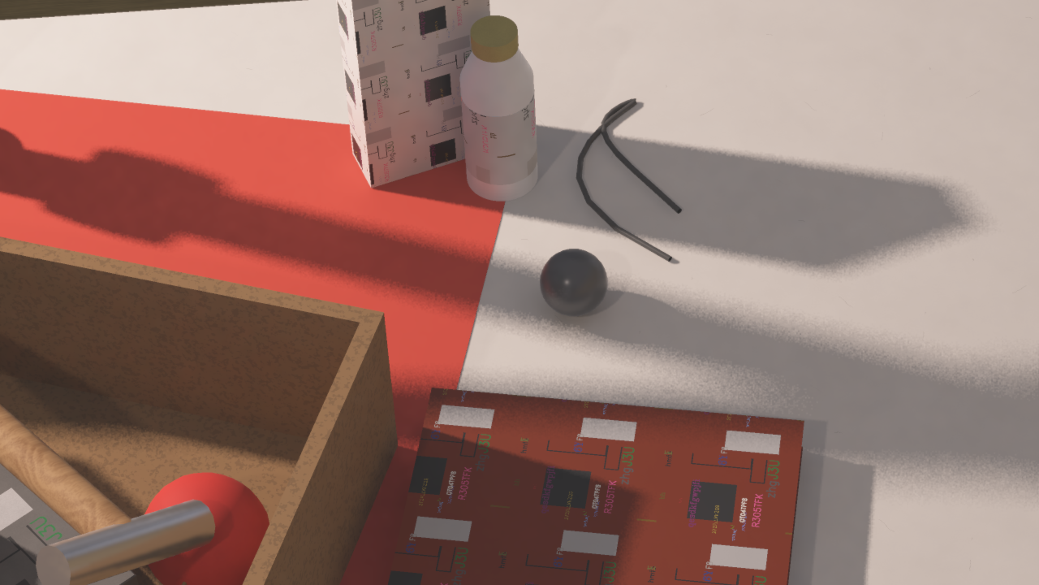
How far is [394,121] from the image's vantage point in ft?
6.203

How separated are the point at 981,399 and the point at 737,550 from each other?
0.207m

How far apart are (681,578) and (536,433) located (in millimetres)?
138

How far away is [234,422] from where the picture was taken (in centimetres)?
178.6

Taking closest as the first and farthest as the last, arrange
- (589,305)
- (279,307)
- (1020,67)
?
(279,307), (589,305), (1020,67)

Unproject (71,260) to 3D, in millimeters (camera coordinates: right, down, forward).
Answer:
(-266, -19, 1724)

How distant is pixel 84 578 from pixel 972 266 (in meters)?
0.627

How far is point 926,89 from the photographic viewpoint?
197.1cm

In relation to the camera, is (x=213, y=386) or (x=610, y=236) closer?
(x=213, y=386)

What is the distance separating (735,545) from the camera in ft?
5.513

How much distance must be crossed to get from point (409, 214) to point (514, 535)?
29.8 centimetres

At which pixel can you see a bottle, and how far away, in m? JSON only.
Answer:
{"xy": [498, 113], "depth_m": 1.855}

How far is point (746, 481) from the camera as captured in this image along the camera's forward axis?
1.712m

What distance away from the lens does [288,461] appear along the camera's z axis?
176.4cm

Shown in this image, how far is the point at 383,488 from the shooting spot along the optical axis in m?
1.751

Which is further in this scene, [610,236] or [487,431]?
[610,236]

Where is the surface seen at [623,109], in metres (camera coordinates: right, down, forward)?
(0.070, -0.123, 1.964)

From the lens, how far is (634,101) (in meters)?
1.969
